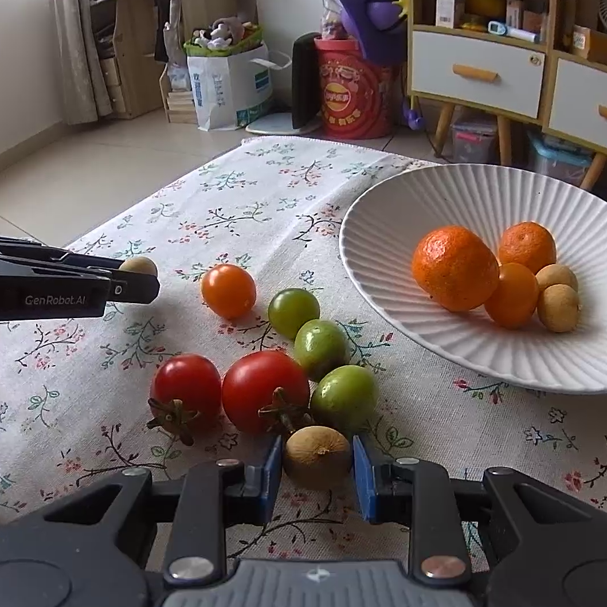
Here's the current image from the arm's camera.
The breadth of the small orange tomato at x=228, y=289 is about 3.4 centimetres.
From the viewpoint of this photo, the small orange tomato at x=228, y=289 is 23.4 centimetres away.
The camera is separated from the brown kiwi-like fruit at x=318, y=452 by 13.1 centimetres.
